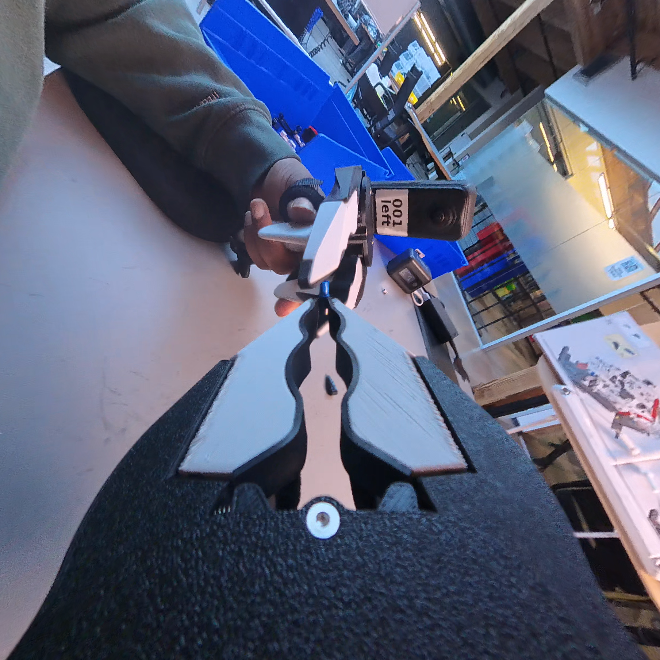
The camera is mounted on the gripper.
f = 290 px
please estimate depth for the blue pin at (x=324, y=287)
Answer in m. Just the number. 0.147
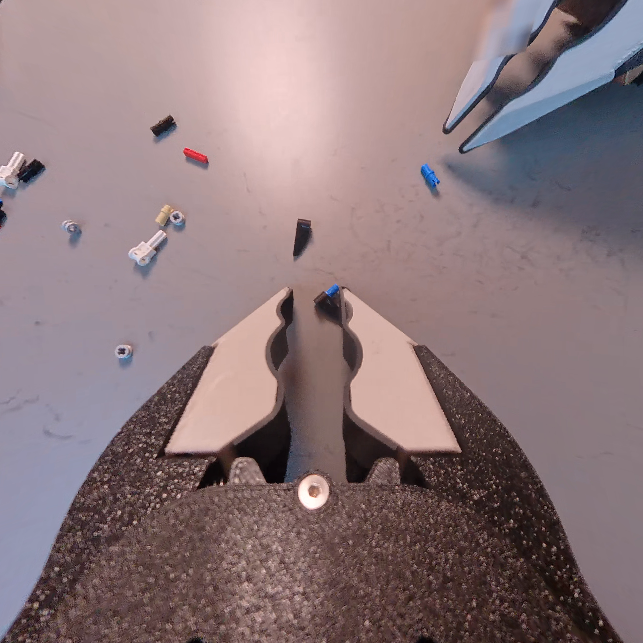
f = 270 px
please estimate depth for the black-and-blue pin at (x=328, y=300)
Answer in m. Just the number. 0.154
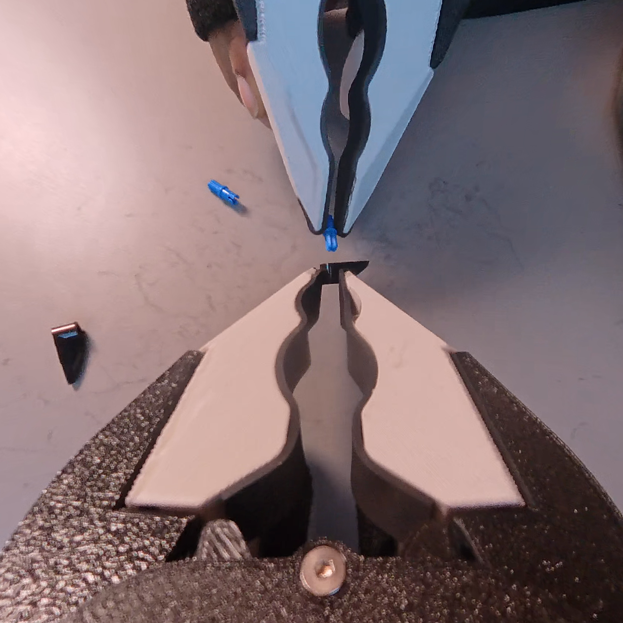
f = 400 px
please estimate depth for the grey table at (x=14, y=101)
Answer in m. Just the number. 0.197
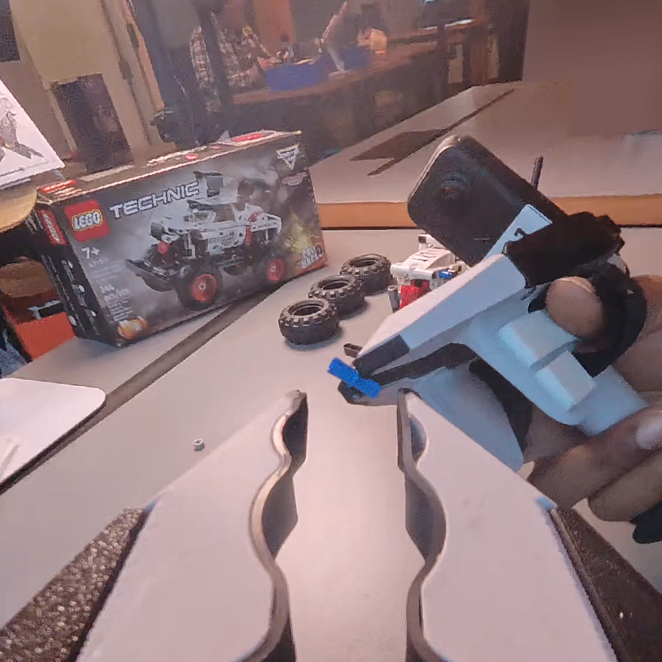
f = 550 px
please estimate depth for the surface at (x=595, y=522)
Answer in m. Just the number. 0.266
